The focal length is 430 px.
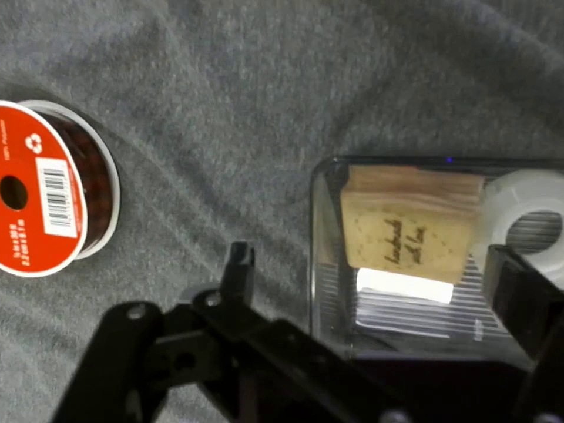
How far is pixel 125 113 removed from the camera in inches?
9.35

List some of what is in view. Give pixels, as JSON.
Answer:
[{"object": "clear box", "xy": [326, 288]}, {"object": "paper tags", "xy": [409, 241]}]

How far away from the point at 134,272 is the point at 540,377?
0.768 ft

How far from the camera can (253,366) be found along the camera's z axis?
91 mm

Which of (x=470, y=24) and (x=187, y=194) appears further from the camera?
(x=187, y=194)

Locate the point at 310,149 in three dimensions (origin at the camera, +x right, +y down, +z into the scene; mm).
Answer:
(14, -31, 214)

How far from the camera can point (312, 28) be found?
0.650 feet

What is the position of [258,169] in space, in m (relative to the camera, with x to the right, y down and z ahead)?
(-0.012, -0.022, 0.225)

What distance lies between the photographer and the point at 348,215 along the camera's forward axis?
186 mm

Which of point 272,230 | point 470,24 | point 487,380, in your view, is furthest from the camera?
point 272,230

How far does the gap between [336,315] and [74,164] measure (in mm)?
161

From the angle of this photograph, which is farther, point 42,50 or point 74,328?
point 74,328

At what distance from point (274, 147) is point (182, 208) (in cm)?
6.6

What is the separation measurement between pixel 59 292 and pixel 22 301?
1.31 inches

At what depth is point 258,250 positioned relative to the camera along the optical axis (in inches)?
9.36

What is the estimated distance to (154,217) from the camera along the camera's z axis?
0.826 ft

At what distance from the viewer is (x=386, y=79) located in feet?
0.642

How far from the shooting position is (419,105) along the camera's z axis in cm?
19.5
